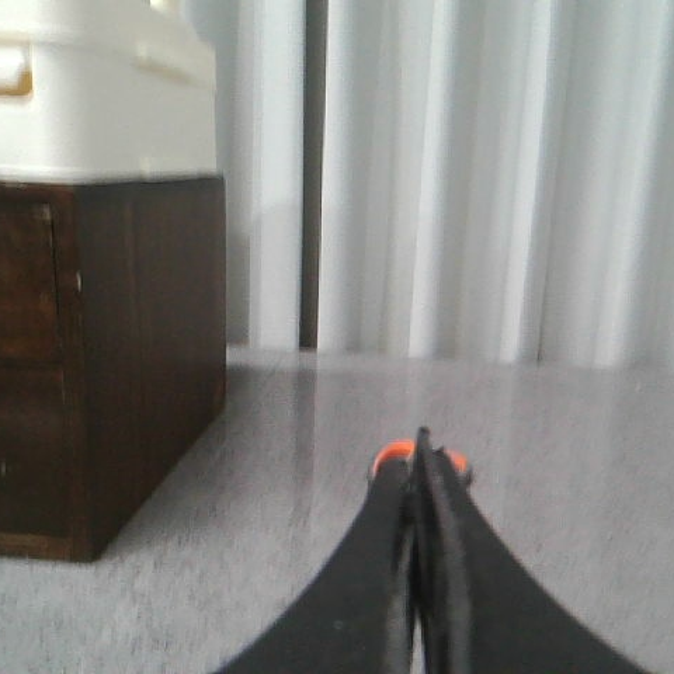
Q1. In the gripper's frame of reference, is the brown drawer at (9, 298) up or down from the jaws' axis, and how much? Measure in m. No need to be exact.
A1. down 0.04 m

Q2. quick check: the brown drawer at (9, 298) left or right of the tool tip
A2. left

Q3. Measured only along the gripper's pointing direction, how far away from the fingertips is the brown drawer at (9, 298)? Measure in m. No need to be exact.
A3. 0.24 m

